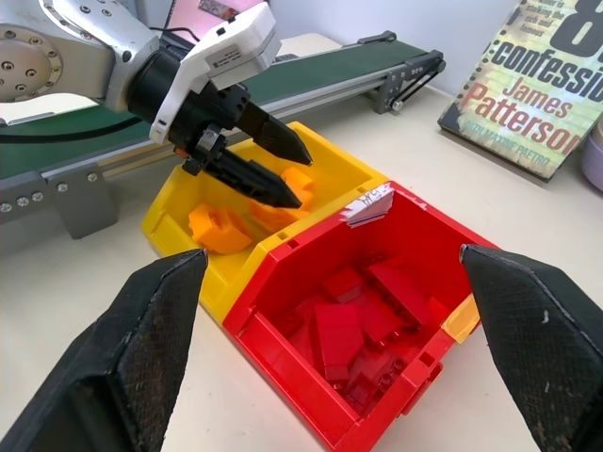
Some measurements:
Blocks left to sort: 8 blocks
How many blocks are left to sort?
There are 8 blocks left to sort.
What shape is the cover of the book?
The book's cover is rectangular.
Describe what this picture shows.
A robot arm with a black gripper reaches over a yellow bin of orange pieces beside a red bin of red blocks on a white table, with a green conveyor belt and a James Patterson book behind.
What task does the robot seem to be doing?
It seems to be sorting plastic blocks into bins by colour.
Tell me how far into the scene the conveyor seen at (x=321, y=81) sits, measured from the camera. Measure in cm. Reply in plain English.
I'd say 47.8 cm.
